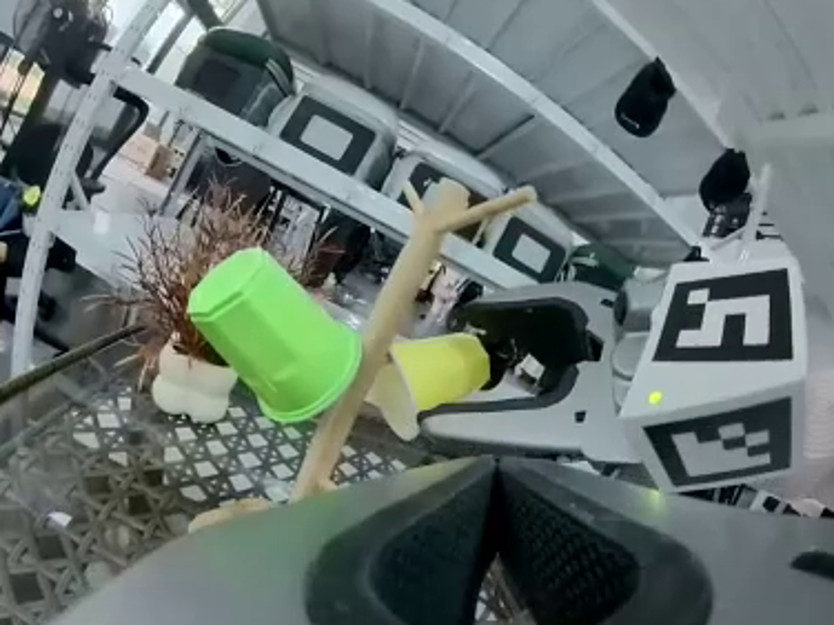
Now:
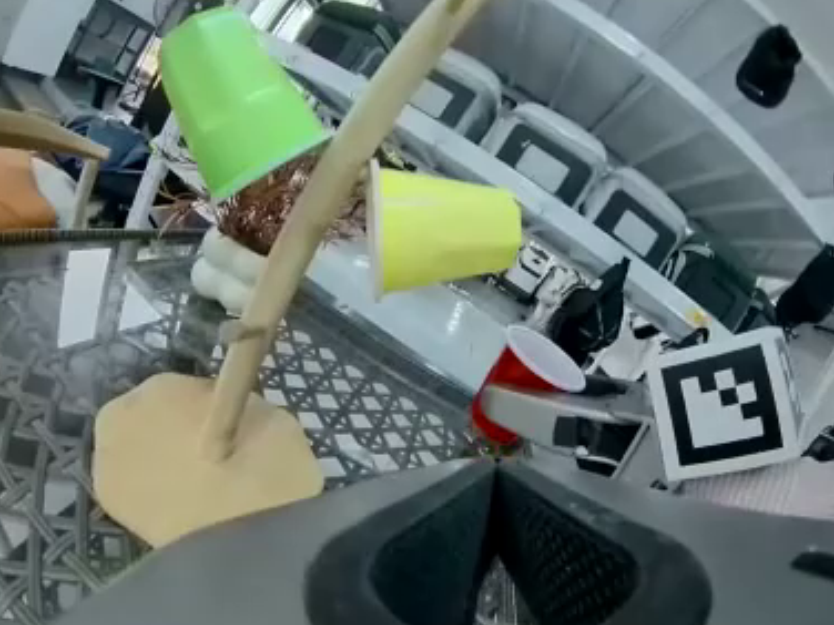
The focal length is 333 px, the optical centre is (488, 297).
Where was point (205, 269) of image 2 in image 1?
[166, 387]
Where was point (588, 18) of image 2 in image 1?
[480, 60]
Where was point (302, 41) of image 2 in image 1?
[189, 77]
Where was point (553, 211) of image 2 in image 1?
[459, 252]
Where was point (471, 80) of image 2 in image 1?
[369, 119]
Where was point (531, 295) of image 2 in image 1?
[426, 292]
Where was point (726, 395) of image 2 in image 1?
moved
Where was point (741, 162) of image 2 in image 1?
[617, 185]
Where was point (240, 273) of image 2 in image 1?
[206, 388]
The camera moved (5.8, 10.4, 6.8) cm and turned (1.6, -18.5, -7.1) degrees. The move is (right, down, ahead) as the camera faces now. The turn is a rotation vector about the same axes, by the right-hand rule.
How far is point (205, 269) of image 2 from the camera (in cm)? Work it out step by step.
In image 1: (166, 387)
Lens distortion: too large to triangulate
Depth ≈ 31.0 cm
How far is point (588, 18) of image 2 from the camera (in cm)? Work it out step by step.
In image 1: (480, 60)
Lens distortion: too large to triangulate
Depth ≈ 59.9 cm
